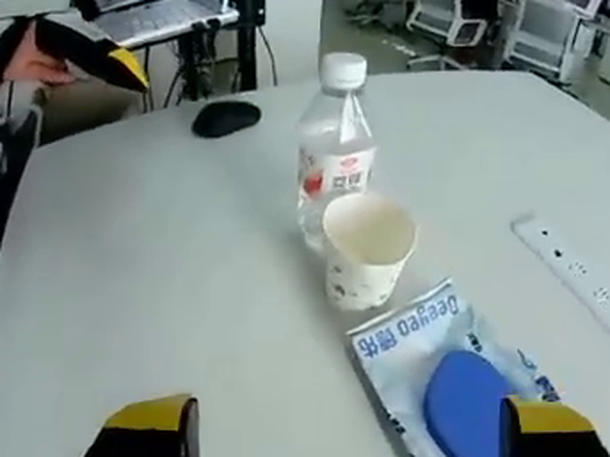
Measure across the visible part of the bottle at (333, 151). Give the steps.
True size ≈ 5.7 cm
Edges: (299, 151), (373, 152)
Apparent size = √((373 − 299)² + (152 − 151)²) = 74 px
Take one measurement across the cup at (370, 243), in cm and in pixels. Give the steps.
True size ≈ 8.6 cm
Edges: (367, 192), (374, 305)
Apparent size = √((374 − 367)² + (305 − 192)²) = 113 px
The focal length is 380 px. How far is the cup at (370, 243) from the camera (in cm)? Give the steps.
Depth = focal length × true size ÷ apparent size = 380 × 8.6 ÷ 113 = 28.9 cm
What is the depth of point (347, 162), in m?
0.272
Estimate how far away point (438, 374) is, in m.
0.251
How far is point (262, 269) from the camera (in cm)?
32.8
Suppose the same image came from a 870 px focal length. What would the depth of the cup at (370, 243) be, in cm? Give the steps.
Depth = focal length × true size ÷ apparent size = 870 × 8.6 ÷ 113 = 66.2 cm
